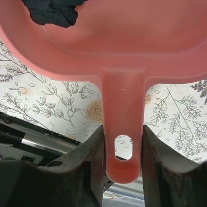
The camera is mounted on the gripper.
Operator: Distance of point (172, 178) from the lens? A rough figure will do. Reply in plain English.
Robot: The camera sees point (172, 178) at a depth of 4 centimeters.
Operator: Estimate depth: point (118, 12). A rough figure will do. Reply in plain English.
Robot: From the look of it, point (118, 12) is 12 centimeters from the camera.
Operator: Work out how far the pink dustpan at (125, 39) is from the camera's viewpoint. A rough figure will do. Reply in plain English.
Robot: The camera sees the pink dustpan at (125, 39) at a depth of 12 centimeters.
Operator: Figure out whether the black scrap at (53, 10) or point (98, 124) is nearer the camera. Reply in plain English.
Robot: Between point (98, 124) and the black scrap at (53, 10), the lens is nearest to the black scrap at (53, 10).
